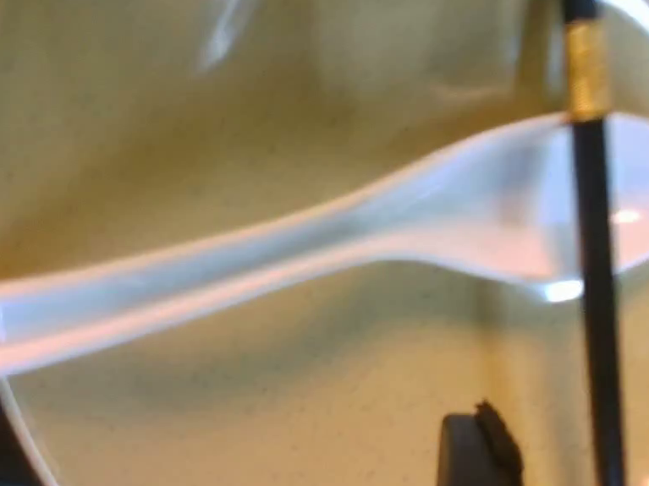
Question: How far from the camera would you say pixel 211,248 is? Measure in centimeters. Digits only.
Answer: 14.8

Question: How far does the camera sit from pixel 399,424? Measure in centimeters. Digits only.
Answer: 18.7

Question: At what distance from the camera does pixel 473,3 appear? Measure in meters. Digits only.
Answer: 0.176

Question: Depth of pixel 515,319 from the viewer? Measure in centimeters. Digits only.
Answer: 20.3

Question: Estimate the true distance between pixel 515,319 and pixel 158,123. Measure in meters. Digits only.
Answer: 0.108

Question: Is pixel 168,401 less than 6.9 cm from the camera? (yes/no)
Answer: no

